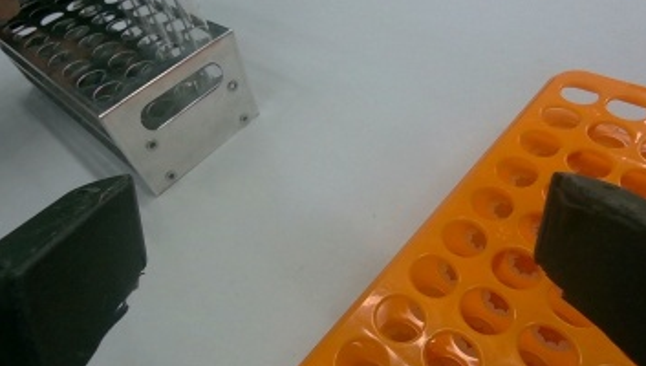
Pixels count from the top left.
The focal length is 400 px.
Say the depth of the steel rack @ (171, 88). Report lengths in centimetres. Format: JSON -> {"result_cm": 24.4}
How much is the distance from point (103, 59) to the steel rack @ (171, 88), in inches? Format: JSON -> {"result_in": 2.3}
